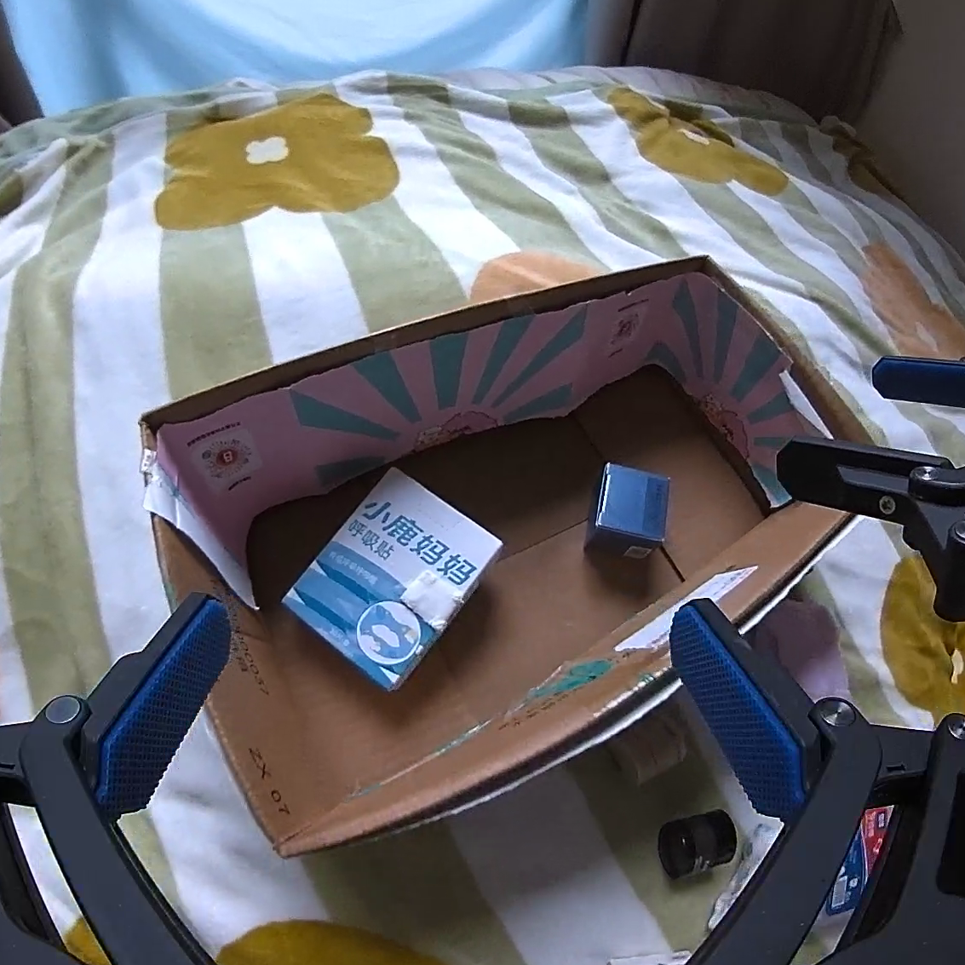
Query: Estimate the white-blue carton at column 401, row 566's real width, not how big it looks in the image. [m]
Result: To fit around the white-blue carton at column 401, row 566, the fingers should spread 0.084 m.
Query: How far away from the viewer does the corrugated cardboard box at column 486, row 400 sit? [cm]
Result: The distance from the camera to the corrugated cardboard box at column 486, row 400 is 28.2 cm.
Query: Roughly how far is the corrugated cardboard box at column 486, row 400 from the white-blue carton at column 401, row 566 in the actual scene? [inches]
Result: The actual distance between the corrugated cardboard box at column 486, row 400 and the white-blue carton at column 401, row 566 is close to 4.0 in.
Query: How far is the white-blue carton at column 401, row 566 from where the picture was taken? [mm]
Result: From the viewpoint of this photo, the white-blue carton at column 401, row 566 is 231 mm away.
